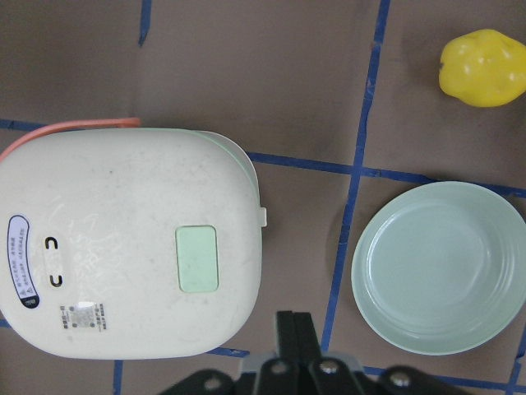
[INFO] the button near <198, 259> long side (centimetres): 4.5
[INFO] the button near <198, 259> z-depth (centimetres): 24.5
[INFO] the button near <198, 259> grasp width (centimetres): 2.6
